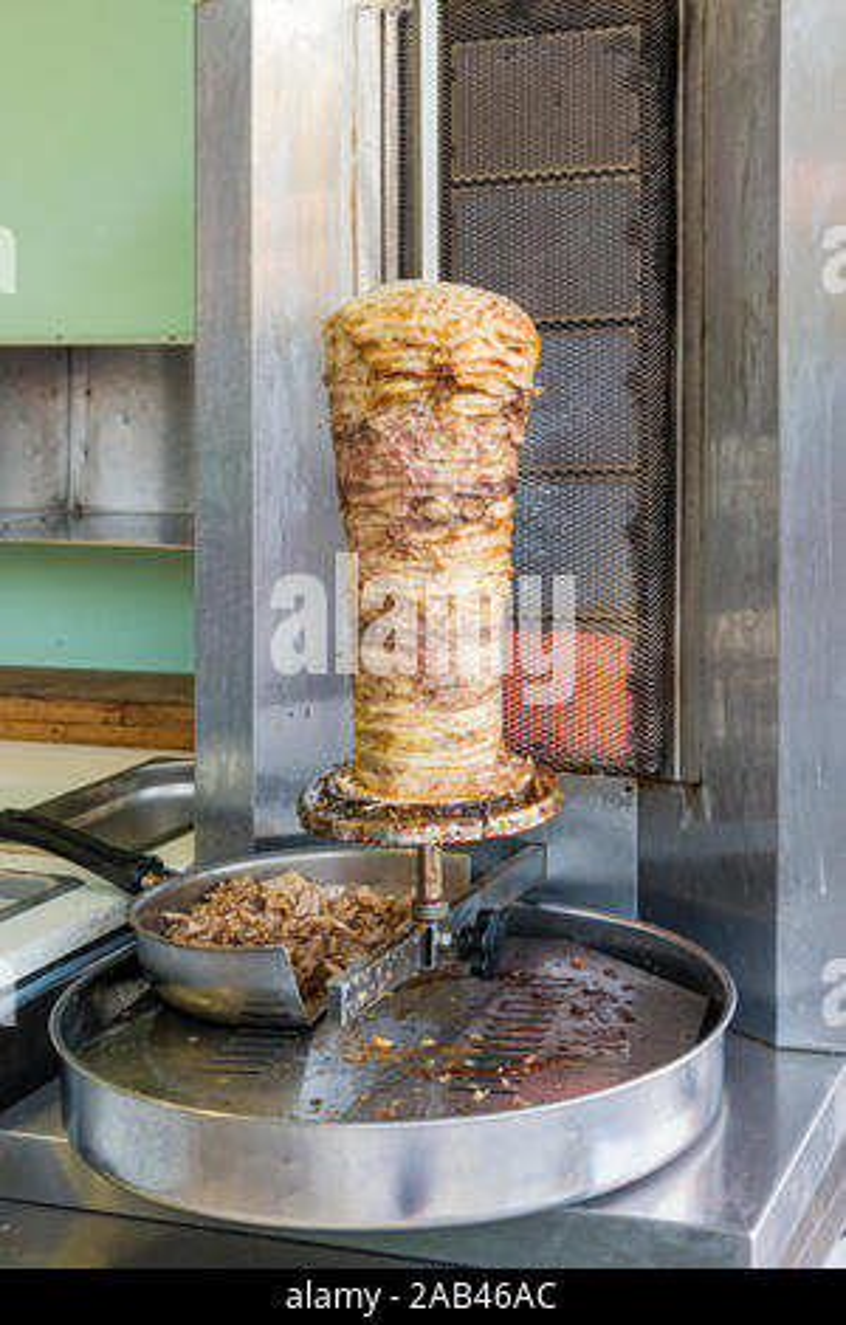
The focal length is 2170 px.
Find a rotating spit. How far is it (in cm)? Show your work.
Pixel: (435, 587)
Endpoints: (424, 283), (430, 965)
Size in pixels = √((430 - 424)² + (965 - 283)²) = 682 px
True size ≈ 44.7 cm
Depth = focal length × true size / size in pixels = 2170 × 44.7 / 682 = 142.2 cm
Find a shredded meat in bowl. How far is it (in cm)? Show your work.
Pixel: (294, 923)
Endpoints: (162, 914), (401, 928)
Size in pixels = √((401 - 162)² + (928 - 914)²) = 239 px
True size ≈ 17.9 cm
Depth = focal length × true size / size in pixels = 2170 × 17.9 / 239 = 162.5 cm
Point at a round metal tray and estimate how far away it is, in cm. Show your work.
Pixel: (413, 1086)
Endpoints: (69, 1126), (723, 1047)
Size in pixels = √((723 - 69)² + (1126 - 1047)²) = 659 px
True size ≈ 43.2 cm
Depth = focal length × true size / size in pixels = 2170 × 43.2 / 659 = 142.3 cm
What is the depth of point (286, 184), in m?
1.774
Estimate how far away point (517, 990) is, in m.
1.604
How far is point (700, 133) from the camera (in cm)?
167.9
